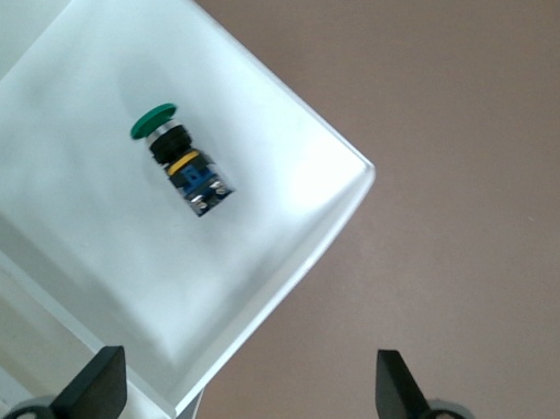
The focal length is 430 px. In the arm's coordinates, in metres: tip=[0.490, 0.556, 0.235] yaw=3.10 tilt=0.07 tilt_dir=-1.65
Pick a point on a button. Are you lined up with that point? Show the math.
Button: pixel (182, 159)
Spot straight below the gripper: (267, 271)
Gap right in the picture ≈ -0.055 m
Gap up in the picture ≈ 0.085 m
Picture right, in the arm's axes = (cos(yaw), sin(yaw)) = (cos(3.10), sin(3.10)) = (-0.999, 0.042)
Picture up, in the arm's axes = (-sin(yaw), cos(yaw)) = (-0.042, -0.999)
Move = gap right × picture right + gap up × picture up = -0.055 × (-0.999, 0.042) + 0.085 × (-0.042, -0.999) = (0.051, -0.087) m
Target = tip + move = (0.490, 0.556) + (0.051, -0.087) = (0.541, 0.469) m
Distance to move = √(0.051² + (-0.087)²) = 0.101 m
Lined up (within 0.02 m)? 0.101 ≥ 0.02, so no
